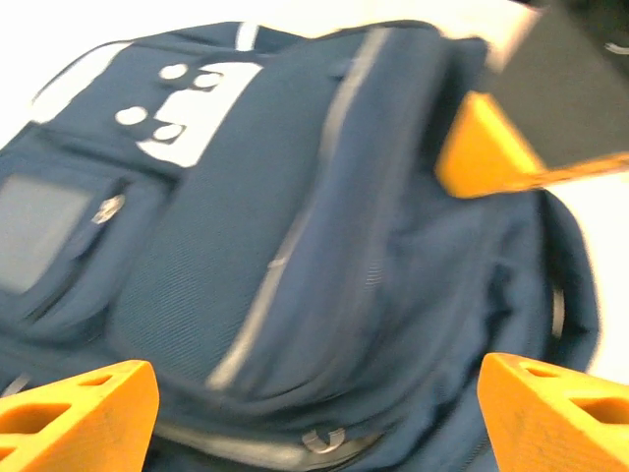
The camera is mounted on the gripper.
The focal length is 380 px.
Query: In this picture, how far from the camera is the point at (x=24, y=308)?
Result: Roughly 21.6 centimetres
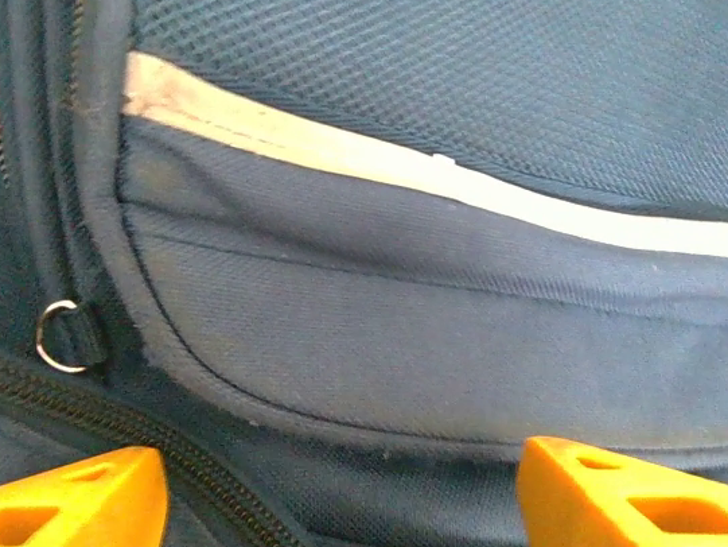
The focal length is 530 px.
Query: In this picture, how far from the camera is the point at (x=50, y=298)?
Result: Roughly 8.5 centimetres
